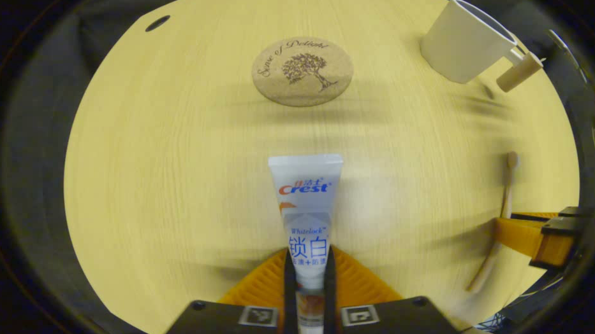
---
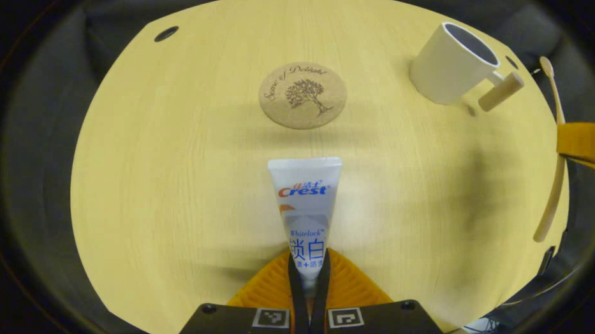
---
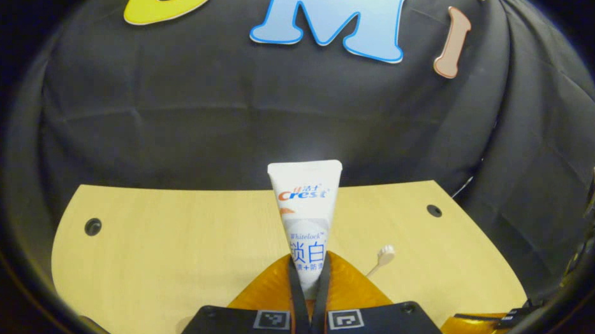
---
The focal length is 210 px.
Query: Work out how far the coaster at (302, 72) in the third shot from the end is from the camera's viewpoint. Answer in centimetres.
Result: About 18.4 centimeters.
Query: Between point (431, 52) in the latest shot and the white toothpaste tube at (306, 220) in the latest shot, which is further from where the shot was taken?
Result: Point (431, 52) in the latest shot.
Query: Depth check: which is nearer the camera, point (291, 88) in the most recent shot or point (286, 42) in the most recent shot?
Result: Point (286, 42) in the most recent shot.
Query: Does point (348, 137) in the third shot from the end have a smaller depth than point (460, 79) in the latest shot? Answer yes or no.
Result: Yes.
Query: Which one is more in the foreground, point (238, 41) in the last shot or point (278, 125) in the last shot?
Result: Point (238, 41) in the last shot.
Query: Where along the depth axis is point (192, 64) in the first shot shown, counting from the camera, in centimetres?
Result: About 19.7 centimeters.
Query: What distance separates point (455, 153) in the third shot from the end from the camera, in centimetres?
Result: About 16.2 centimeters.
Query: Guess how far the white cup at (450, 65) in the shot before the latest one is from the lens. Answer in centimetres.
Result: About 14.9 centimeters.
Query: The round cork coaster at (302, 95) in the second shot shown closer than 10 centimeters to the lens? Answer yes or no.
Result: No.
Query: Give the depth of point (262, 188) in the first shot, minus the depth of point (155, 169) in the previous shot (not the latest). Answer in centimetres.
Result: -4.0 centimeters.
